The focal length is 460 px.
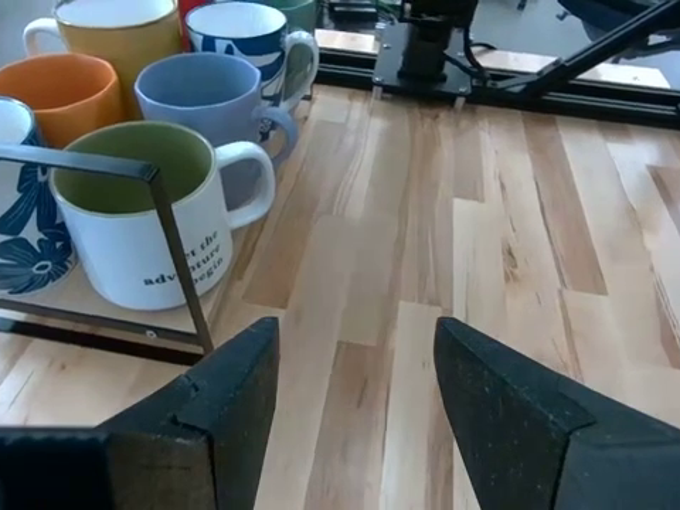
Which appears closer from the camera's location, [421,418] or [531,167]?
[421,418]

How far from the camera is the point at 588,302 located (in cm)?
39.1

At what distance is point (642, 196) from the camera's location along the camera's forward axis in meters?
0.50

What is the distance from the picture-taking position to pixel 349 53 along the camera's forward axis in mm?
665

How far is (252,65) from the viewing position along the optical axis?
33.8 centimetres

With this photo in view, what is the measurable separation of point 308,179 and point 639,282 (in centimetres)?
32.2

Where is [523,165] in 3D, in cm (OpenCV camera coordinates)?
(20.5, -10.1, 52.3)

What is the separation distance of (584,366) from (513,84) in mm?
402

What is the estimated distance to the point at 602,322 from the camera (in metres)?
0.38

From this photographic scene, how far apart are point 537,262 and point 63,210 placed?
1.230 ft

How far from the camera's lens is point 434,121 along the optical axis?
578 millimetres

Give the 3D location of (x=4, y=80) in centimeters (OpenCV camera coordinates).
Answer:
(-23.9, -12.5, 31.6)

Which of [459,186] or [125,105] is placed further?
[459,186]

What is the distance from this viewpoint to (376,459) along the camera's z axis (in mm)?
290

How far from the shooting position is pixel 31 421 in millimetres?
288

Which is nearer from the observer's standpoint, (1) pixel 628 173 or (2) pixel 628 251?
(2) pixel 628 251

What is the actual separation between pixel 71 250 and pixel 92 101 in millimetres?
102

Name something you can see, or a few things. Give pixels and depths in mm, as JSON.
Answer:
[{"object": "olive-lined mug", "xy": [142, 213], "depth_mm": 236}]
